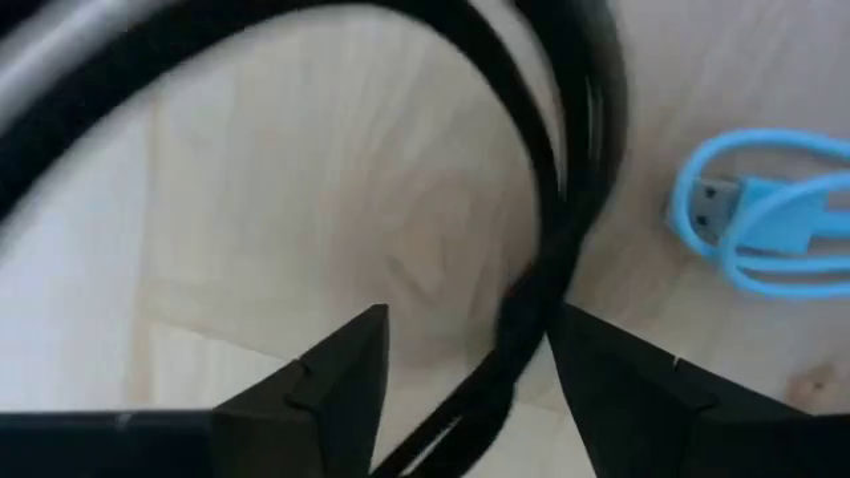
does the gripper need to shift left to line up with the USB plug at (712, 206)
No.
